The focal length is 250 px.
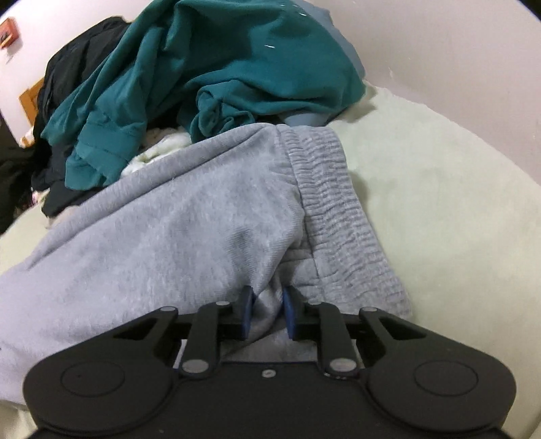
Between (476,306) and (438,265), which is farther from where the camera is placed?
(438,265)

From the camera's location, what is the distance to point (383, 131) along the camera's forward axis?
0.302 m

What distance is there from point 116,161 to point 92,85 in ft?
0.541

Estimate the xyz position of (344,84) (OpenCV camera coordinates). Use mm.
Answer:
(100, -204, 296)

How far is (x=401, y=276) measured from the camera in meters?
0.171

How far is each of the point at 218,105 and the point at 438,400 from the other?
13.24 inches

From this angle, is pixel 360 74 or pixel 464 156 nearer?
pixel 464 156

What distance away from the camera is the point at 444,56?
257 mm

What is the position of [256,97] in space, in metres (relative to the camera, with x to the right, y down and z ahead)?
(-0.020, -0.180, 0.302)

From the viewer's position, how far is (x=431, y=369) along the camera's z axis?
0.159ft

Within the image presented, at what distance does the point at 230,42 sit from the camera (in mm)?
270

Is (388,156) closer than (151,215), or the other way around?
(151,215)

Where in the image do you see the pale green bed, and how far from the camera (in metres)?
(440, 203), 0.207 metres

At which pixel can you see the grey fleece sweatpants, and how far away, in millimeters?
[169, 236], 158 millimeters

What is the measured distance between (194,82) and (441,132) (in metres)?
0.369

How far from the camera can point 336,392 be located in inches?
1.84

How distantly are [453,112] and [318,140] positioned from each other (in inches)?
12.70

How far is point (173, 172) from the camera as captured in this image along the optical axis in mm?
195

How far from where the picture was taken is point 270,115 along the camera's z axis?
0.317m
